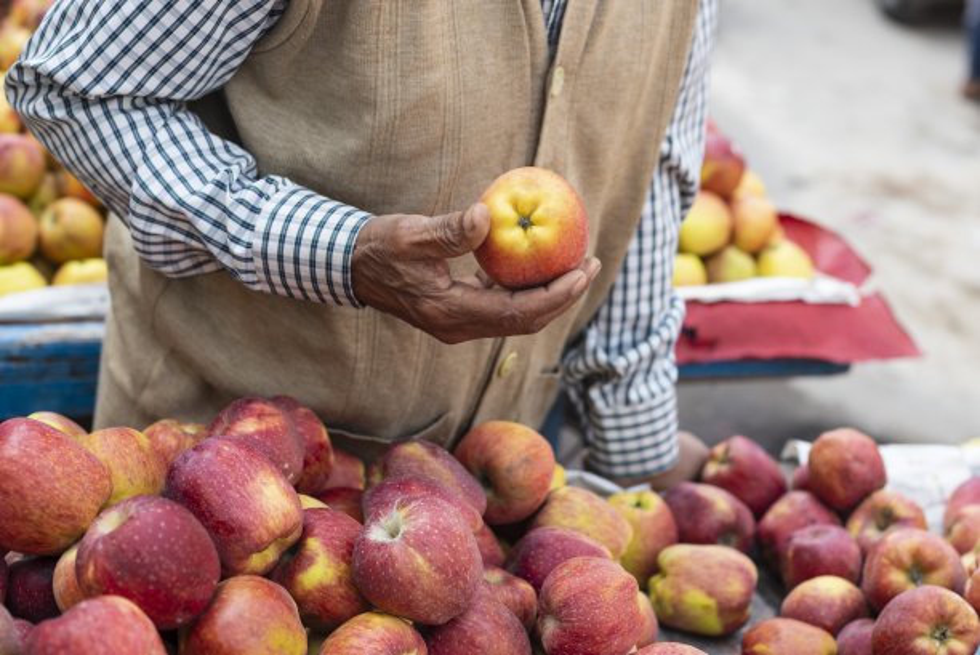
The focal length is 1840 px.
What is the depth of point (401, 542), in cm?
117.0
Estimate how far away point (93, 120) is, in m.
1.344
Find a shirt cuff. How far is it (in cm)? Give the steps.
Location: (308, 247)
Endpoints: (289, 188), (327, 303)
Apparent span = sqrt((327 - 289)**2 + (303 - 188)**2) = 121 px
Physical span ~ 8.8 cm
Distance from the camera = focal length * physical span / apparent span = 1840 * 8.8 / 121 = 133.8 cm
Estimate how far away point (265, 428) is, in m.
1.282
